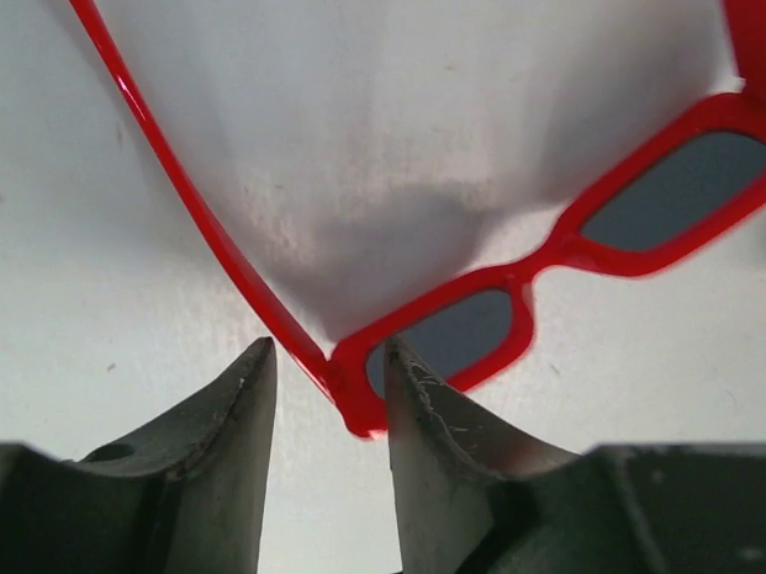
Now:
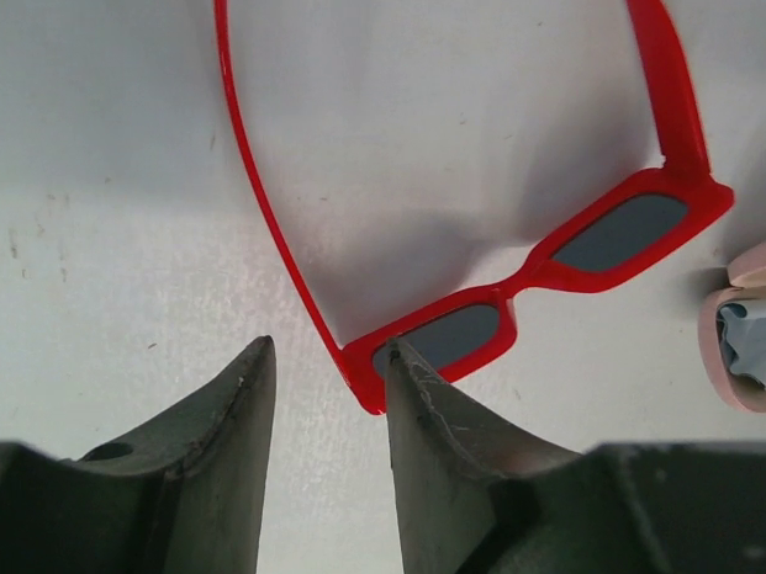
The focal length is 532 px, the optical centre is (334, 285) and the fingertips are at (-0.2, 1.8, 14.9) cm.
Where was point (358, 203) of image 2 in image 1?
[324, 186]
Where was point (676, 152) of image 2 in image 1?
[757, 73]
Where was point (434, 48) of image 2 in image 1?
out of view
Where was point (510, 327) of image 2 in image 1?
[527, 318]
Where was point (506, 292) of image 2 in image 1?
[523, 275]
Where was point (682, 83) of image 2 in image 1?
out of view
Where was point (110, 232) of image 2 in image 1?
[24, 256]
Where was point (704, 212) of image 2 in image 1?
out of view
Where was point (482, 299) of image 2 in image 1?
[495, 284]
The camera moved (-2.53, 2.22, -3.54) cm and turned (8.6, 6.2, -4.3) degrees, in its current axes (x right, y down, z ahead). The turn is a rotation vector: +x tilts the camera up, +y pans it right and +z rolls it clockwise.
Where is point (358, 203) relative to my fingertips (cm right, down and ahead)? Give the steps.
In image 1: (324, 186)
Lens distortion: small
With the camera's turn undone = (324, 186) rotated by (-8.6, -6.2, 4.3) degrees = (271, 264)
Disparity in x = 271 - 358 = -87 px
Pixels from centre = 271 - 334 = -63 px
Depth = (focal length * move right - pixels from centre * move ahead) / disparity = (532 * (-2.53) - (-63) * (-3.54)) / (-87) = (-1345.96 - 223.02) / (-87) = -1568.98 / (-87) = 18.0 cm
Right of the camera = (x - centre x) * depth / focal length = (358 - 334) * 18.0 / 532 = 0.8 cm
Down from the camera = (y - centre y) * depth / focal length = (203 - 285) * 18.0 / 532 = -2.8 cm
Offset = (right, down, depth) - fingertips = (0.8, -2.8, 18.0) - (-0.2, 1.8, 14.9) = (1.0, -4.6, 3.1) cm
If I closed now, would that point be between the fingertips? no
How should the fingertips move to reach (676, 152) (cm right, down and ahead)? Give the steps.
In image 1: (757, 73)
Lens distortion: small
With the camera's turn undone = (757, 73) rotated by (-8.6, -6.2, 4.3) degrees = (666, 199)
Disparity in y = 199 - 152 = 47 px
Pixels from centre = 199 - 285 = -86 px
Depth = (focal length * move down - pixels from centre * move ahead) / disparity = (532 * 2.22 - (-86) * (-3.54)) / 47 = (1181.04 - 304.44) / 47 = 876.6 / 47 = 18.7 cm
Right of the camera ≈ 12.2 cm
Down from the camera ≈ -4.7 cm
Offset = (right, down, depth) - fingertips = (12.2, -4.7, 18.7) - (-0.2, 1.8, 14.9) = (12.4, -6.5, 3.8) cm
If I closed now, would that point be between the fingertips? no
